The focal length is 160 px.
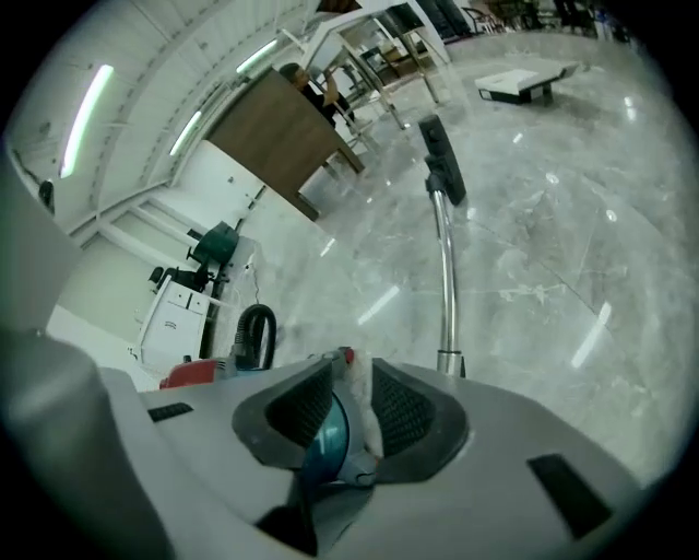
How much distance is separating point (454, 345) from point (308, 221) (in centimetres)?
106.8

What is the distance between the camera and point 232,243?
286.3 cm

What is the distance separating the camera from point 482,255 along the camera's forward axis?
361 millimetres

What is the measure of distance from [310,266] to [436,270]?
1.922 ft

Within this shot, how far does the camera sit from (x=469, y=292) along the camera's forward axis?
1.165ft

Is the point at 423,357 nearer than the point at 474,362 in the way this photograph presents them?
No

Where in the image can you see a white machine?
[180,313]

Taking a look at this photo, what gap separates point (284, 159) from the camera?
2.330ft

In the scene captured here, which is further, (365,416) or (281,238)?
(281,238)

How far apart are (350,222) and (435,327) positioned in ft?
1.93

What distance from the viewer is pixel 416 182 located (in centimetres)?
60.0

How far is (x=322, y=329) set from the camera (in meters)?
0.60

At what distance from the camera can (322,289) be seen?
27.23 inches

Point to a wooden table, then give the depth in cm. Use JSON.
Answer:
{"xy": [272, 136], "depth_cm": 61.2}

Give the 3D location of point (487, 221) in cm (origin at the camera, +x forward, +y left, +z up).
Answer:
(37.6, -39.0, 16.4)

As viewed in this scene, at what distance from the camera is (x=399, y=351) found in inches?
16.04

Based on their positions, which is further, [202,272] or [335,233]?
[202,272]

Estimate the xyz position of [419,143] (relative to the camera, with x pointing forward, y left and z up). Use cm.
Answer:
(68.6, -36.6, 71.0)

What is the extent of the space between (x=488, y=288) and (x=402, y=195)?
19.00 inches
